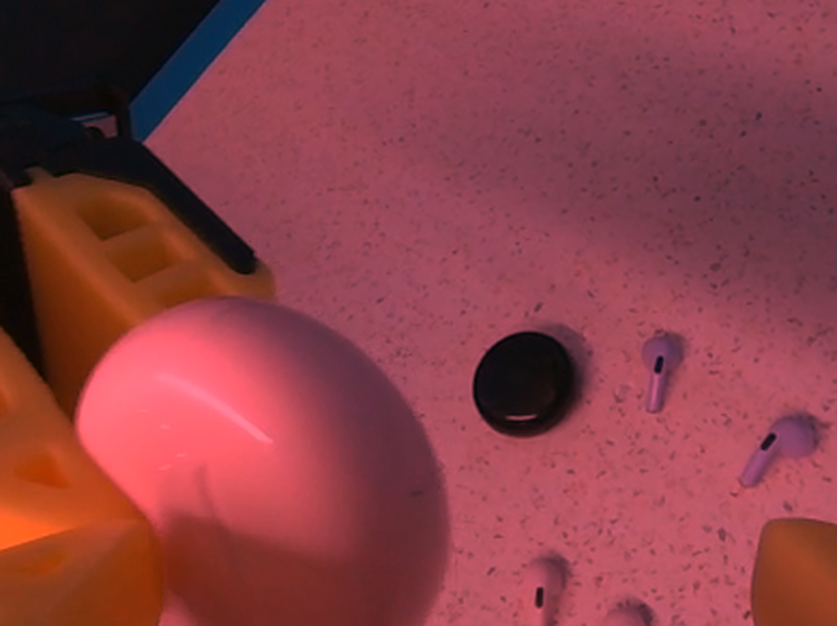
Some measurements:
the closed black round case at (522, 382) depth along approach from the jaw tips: 10 in
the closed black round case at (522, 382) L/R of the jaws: Right
